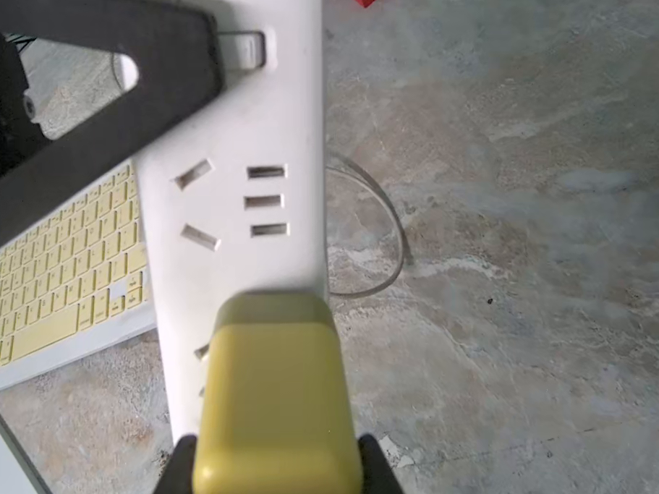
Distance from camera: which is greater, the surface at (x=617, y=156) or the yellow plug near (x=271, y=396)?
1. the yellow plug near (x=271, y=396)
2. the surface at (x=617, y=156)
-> 2
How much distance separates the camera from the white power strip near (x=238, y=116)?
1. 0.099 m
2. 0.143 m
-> 1
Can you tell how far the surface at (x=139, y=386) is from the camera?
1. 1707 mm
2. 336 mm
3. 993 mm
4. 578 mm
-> 2
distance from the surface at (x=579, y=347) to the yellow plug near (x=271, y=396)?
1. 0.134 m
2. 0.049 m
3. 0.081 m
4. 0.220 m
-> 4
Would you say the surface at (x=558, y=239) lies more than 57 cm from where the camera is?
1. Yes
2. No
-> 2
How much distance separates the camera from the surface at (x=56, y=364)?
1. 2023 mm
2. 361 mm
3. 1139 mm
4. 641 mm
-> 2
